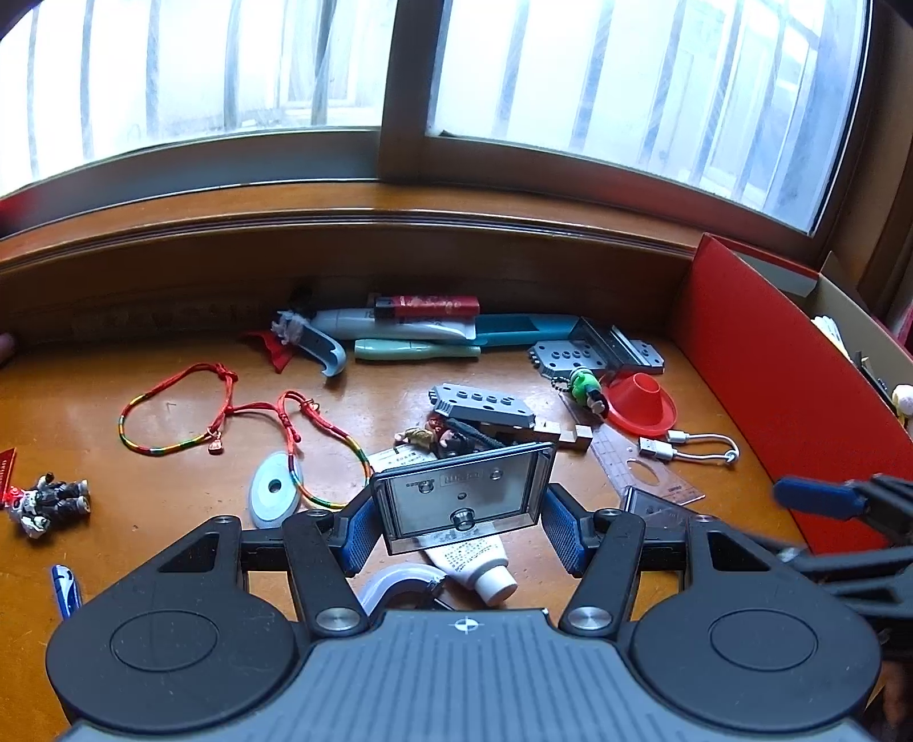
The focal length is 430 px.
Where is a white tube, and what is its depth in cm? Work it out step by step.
Location: (340, 323)
Opposite edges: (311, 323), (474, 327)
Size in pixels = sqrt((474 - 311)^2 + (327 - 323)^2) = 163 px
Physical size ≈ 12.9 cm
Distance = focal length * physical size / size in pixels = 430 * 12.9 / 163 = 34.0 cm
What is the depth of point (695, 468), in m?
0.282
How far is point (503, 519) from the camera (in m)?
0.139
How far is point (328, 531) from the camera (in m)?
0.101
